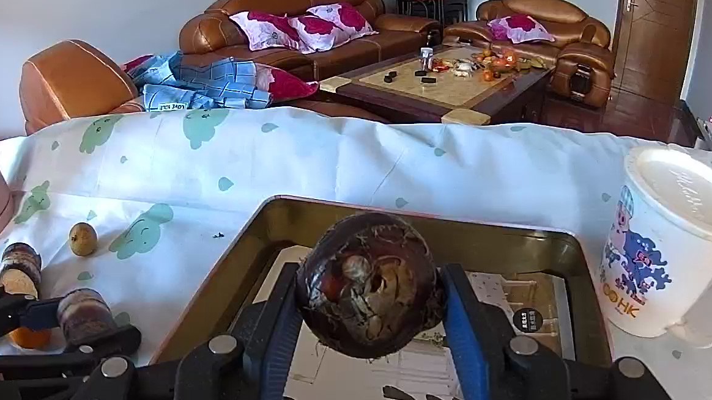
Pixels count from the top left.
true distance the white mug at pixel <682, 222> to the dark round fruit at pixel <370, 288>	16 cm
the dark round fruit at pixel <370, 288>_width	4 cm
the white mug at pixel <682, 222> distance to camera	14 cm
